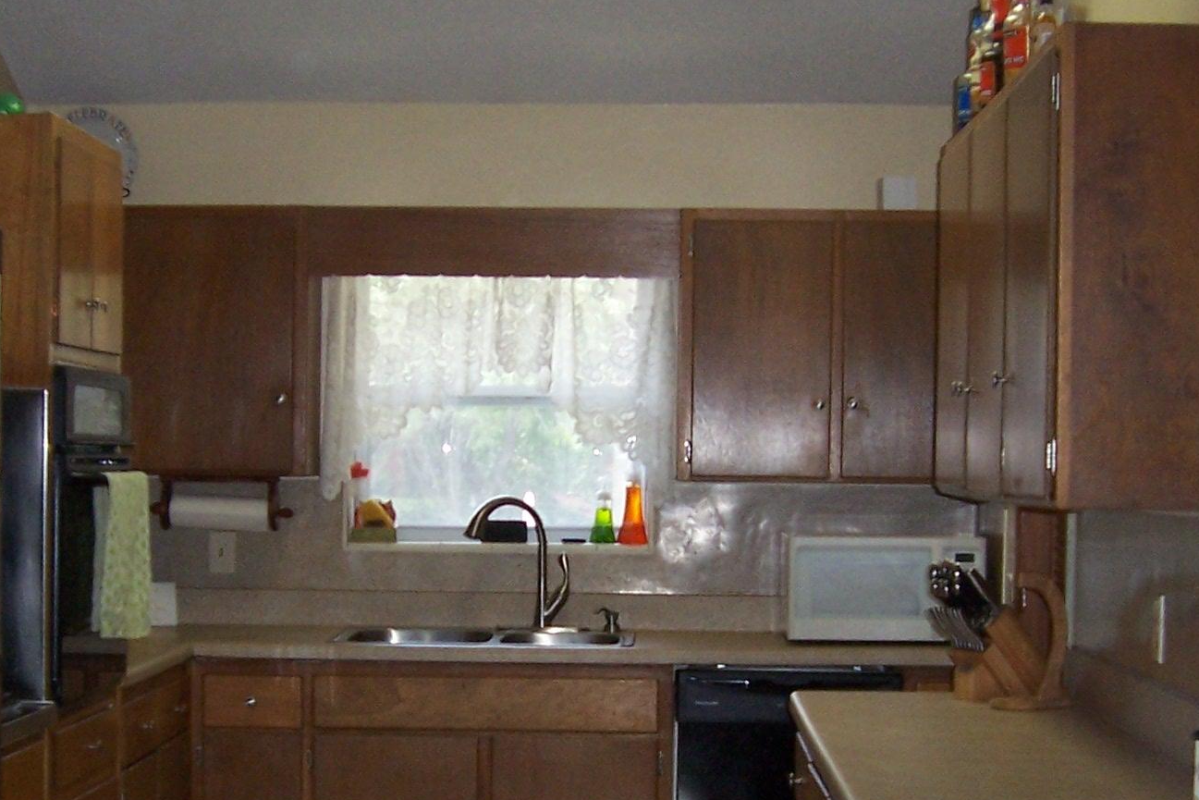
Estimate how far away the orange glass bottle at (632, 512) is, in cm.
732.6
